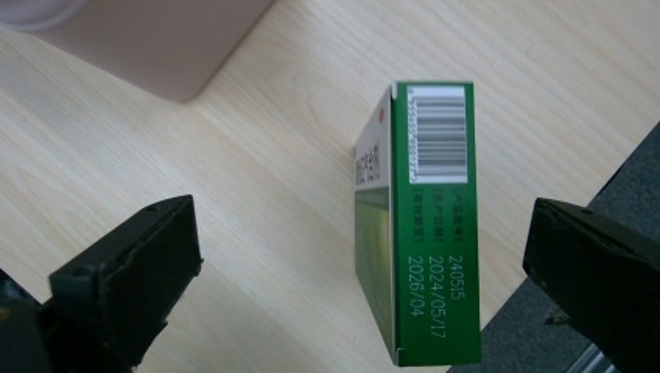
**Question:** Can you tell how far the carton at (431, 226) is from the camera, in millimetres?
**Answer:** Around 106mm

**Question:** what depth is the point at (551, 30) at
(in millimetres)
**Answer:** Around 249mm

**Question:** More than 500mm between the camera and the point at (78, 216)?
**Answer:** Nope

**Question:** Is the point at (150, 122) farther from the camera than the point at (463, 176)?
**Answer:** Yep

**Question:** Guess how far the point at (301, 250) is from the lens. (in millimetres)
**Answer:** Around 249mm

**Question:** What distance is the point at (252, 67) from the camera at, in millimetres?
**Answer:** Around 253mm

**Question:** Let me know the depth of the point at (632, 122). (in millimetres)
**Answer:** Around 246mm

